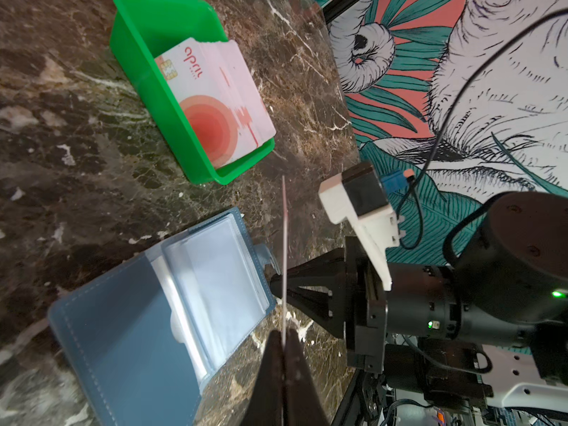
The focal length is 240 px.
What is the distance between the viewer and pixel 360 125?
0.673m

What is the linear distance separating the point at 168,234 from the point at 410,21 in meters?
0.715

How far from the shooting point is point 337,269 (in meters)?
0.195

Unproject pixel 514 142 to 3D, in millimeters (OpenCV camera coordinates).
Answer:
(489, -140, 505)

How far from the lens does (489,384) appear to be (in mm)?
304

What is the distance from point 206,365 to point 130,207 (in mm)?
116

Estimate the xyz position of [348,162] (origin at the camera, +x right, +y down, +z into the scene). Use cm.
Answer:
(14.3, -10.6, 52.8)

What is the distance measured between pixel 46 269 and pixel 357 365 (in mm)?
200

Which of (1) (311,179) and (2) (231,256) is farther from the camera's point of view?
(1) (311,179)

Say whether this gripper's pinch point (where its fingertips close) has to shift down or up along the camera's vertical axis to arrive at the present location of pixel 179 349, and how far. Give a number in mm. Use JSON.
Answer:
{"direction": "down", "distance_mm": 33}

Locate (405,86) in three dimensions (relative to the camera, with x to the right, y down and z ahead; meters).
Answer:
(0.306, -0.301, 0.598)

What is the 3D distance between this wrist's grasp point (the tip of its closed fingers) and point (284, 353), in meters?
0.017

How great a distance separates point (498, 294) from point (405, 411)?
0.410 metres

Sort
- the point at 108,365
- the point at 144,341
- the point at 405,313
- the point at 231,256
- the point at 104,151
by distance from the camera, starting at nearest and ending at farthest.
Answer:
the point at 108,365 < the point at 144,341 < the point at 104,151 < the point at 405,313 < the point at 231,256

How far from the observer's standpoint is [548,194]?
0.410 feet

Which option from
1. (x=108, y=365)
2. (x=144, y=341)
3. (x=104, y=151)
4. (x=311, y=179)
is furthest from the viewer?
(x=311, y=179)

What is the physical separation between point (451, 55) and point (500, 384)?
0.595 metres

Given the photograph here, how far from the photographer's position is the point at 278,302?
260 mm

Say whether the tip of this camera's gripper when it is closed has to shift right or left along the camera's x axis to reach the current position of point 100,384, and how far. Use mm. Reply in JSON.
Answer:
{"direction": "left", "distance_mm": 78}

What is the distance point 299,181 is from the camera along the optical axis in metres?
0.343

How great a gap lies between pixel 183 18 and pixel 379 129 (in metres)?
0.573

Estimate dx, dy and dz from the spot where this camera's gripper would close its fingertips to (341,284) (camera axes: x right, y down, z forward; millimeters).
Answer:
(46, 4, 93)

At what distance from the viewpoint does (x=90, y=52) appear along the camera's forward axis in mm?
157

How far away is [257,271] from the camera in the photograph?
23.1 cm

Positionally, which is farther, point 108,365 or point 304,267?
point 304,267

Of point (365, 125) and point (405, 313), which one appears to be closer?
point (405, 313)

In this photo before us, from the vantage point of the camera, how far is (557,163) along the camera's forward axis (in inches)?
18.74
